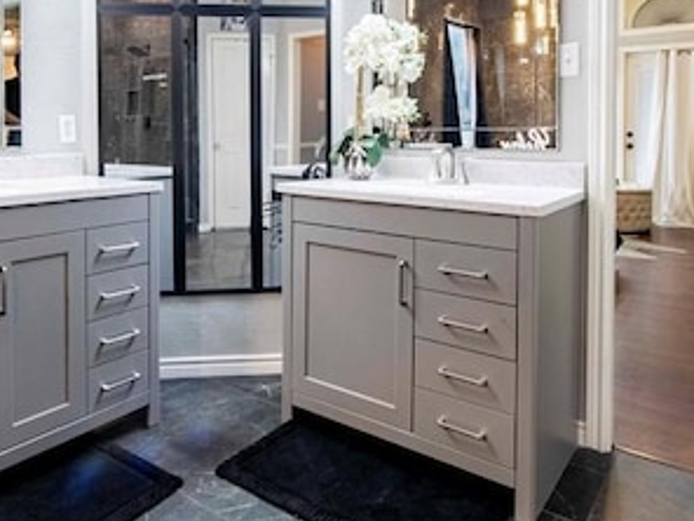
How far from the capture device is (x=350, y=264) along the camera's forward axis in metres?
2.08

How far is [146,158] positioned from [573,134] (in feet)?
5.66

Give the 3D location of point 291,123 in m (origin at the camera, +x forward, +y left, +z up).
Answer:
(2.77, 0.26, 0.64)

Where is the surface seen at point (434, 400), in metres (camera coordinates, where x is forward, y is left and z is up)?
(1.95, -0.25, -0.40)

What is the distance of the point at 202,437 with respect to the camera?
7.45ft

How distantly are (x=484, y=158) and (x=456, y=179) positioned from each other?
132 mm

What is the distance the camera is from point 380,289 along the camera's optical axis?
202cm

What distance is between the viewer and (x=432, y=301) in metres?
1.90

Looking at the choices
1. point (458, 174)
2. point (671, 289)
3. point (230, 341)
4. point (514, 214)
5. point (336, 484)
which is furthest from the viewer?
point (671, 289)

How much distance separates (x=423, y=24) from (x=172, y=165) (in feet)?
4.05

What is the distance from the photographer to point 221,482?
6.56ft

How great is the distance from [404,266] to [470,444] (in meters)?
0.54

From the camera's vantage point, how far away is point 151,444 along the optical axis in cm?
220

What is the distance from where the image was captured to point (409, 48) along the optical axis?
94.2 inches

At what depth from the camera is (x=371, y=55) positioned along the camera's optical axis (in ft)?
7.76

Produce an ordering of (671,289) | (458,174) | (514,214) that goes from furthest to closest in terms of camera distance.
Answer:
(671,289) → (458,174) → (514,214)

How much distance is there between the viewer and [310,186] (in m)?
2.14

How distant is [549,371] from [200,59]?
6.36 ft

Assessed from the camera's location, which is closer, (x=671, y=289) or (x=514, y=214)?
(x=514, y=214)

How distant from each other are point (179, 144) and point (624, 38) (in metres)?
6.14

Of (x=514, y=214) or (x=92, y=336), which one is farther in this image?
(x=92, y=336)

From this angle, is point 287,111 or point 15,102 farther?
point 287,111

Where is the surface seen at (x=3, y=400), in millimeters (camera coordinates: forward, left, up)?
(1782, 992, -391)
